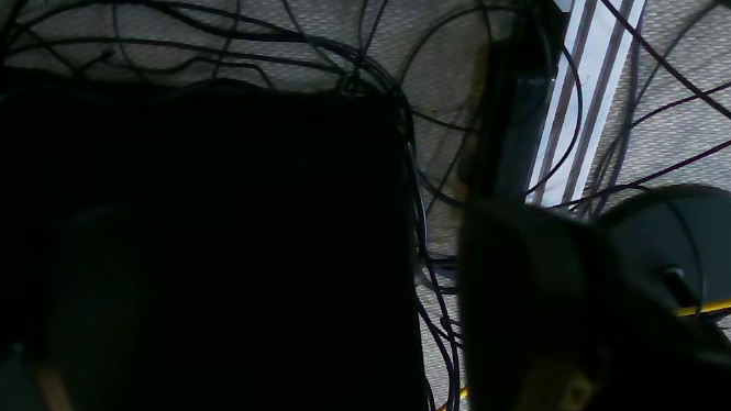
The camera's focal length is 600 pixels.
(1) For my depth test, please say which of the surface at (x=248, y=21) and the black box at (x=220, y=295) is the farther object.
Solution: the surface at (x=248, y=21)
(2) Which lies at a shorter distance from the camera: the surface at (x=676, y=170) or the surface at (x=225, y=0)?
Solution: the surface at (x=225, y=0)
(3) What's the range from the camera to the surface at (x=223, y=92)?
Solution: 24.7 inches
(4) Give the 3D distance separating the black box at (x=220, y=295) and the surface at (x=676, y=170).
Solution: 21.6 inches
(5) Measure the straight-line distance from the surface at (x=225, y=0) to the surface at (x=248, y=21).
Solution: 1.1 inches
